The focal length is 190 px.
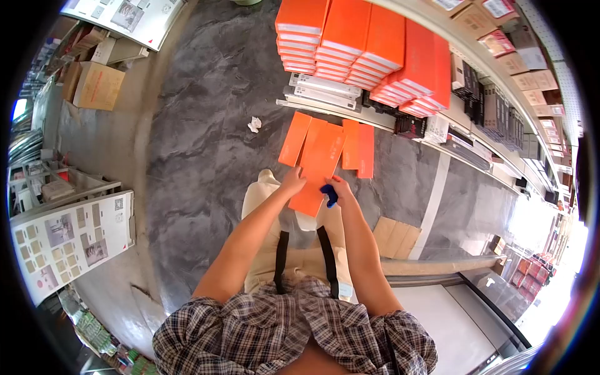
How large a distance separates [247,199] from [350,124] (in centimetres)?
77.6

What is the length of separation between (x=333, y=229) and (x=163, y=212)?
4.423 feet

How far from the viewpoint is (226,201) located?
124.7cm

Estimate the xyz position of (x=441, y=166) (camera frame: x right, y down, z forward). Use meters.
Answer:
(1.151, -0.117, 1.234)

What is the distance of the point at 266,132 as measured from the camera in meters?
1.181

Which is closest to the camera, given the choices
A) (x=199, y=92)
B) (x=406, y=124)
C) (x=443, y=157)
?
(x=406, y=124)

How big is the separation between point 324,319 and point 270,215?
292 millimetres

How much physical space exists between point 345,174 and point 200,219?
109.0 cm

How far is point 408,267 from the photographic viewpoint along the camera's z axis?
1309 mm

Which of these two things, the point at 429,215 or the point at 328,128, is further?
the point at 429,215

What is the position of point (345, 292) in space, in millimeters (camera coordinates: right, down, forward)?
(135, 328, 484)

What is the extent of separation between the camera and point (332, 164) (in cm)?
65.8

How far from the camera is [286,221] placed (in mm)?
1264

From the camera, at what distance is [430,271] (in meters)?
1.274

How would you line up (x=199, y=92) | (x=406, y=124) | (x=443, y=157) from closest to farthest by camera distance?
(x=406, y=124), (x=199, y=92), (x=443, y=157)

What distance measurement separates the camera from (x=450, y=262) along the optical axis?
4.433 ft

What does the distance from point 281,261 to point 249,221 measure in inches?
6.77

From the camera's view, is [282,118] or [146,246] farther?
[146,246]

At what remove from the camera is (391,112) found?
97.5 cm

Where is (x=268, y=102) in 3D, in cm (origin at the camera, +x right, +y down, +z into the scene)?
(-19.8, -49.6, 113.7)

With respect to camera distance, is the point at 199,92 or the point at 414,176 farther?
the point at 414,176

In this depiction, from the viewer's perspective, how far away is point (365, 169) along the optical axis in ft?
3.835

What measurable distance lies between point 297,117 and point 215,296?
1.011m
